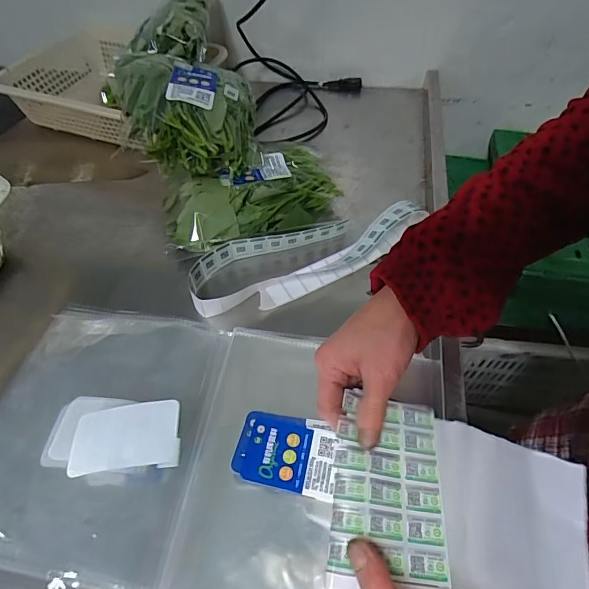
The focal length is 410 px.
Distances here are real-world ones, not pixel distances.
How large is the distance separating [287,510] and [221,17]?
2.438ft

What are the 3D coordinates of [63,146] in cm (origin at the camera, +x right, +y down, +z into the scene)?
(-40.2, -25.7, 71.6)

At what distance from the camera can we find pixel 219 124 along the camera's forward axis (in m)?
0.538

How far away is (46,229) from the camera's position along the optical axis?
59.8cm

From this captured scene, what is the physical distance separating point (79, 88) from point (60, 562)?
0.825m

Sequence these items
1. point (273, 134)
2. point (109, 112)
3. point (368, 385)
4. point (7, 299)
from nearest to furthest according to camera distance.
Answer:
point (368, 385) < point (7, 299) < point (109, 112) < point (273, 134)

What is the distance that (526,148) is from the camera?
1.048 feet

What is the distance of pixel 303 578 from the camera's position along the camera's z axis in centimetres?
33.7

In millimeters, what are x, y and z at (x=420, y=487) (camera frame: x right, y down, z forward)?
(93, 143, 305)

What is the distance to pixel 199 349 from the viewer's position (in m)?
0.457

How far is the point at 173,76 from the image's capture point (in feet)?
1.804

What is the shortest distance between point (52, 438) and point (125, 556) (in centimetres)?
13.7

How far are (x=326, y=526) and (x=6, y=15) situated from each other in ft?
5.793

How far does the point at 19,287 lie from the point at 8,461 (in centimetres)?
26.3

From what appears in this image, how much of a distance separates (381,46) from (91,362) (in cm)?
78.9

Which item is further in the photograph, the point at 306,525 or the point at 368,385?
the point at 306,525

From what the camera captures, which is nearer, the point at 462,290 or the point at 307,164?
the point at 462,290

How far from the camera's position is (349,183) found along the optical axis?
2.083ft

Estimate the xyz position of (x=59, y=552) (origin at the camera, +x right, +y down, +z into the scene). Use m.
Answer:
(-0.200, 0.219, 0.351)

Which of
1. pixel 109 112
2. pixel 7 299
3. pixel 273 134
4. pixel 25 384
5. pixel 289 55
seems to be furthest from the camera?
pixel 289 55

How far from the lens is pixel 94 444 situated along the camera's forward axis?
1.213 feet

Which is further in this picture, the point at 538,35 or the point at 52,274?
the point at 538,35

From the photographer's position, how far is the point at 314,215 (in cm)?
59.3
